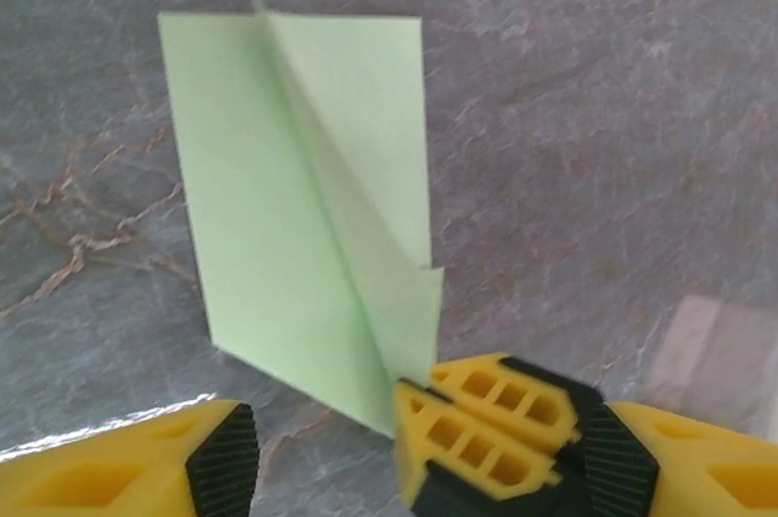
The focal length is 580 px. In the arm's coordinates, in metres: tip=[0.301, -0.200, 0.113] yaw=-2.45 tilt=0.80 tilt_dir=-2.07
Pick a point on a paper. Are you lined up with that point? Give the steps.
Paper: at (299, 110)
Where the gripper would land if it went straight down: (179, 290)
Offset right in the image ≈ 0.043 m
Offset up in the image ≈ 0.052 m
Image right, in the arm's axes = (cos(yaw), sin(yaw)) = (cos(-2.45), sin(-2.45)) = (-0.770, -0.638)
Image up, in the arm's axes = (-sin(yaw), cos(yaw)) = (0.638, -0.770)
Move = offset right × image right + offset up × image up = 0.043 × (-0.770, -0.638) + 0.052 × (0.638, -0.770) = (0.000, -0.067) m
Target = tip + move = (0.301, -0.200) + (0.000, -0.067) = (0.301, -0.267) m
Length of the move = √(0.000² + (-0.067)²) = 0.067 m
Lined up (within 0.02 m)? 0.067 ≥ 0.02, so no
